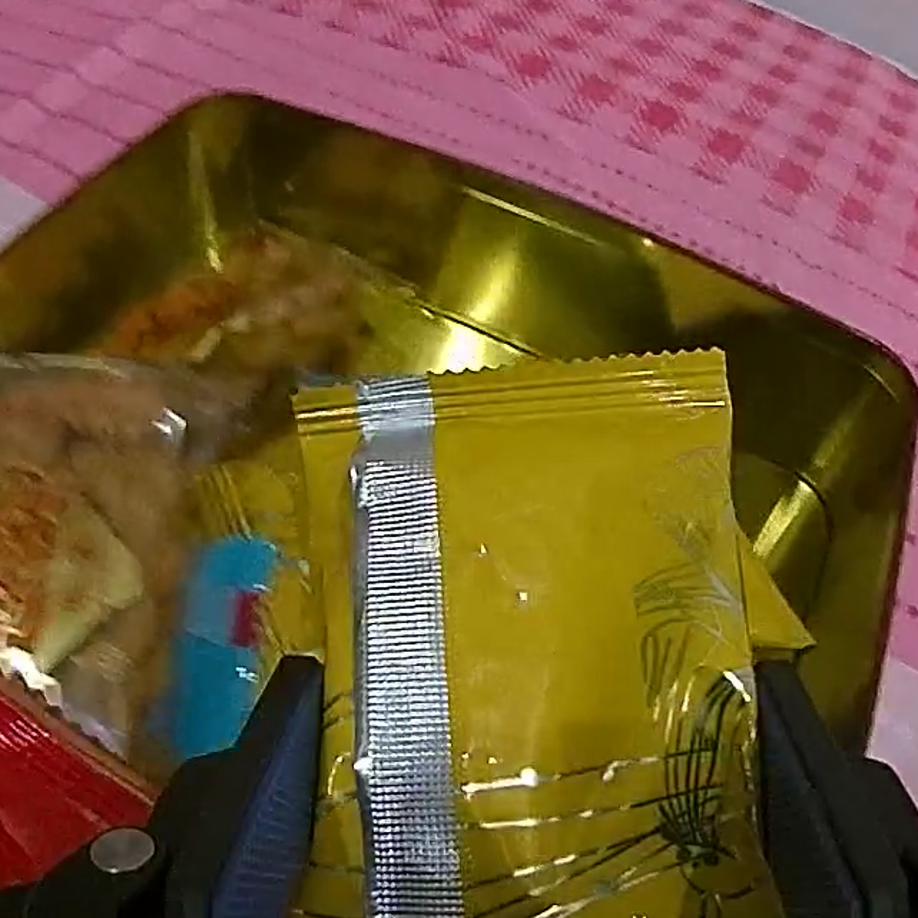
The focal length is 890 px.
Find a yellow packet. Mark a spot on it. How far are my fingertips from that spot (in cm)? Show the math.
Where the fingertips would meet: at (542, 695), depth ~ 12.9 cm
Yellow packet: at (582, 782), depth ~ 10.4 cm
Forward = object depth - fingertip depth = 10.4 - 12.9 = -2.5 cm
Right of the fingertips ~ 0.5 cm
Down from the fingertips ~ 0.4 cm
Distance = sqrt(forward**2 + right**2 + down**2) = sqrt((-2.5)**2 + 0.5**2 + 0.4**2) = 2.6 cm
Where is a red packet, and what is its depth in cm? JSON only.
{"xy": [25, 795], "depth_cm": 9.2}
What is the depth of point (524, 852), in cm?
10.0
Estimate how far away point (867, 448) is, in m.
0.17
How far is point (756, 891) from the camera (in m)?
0.10
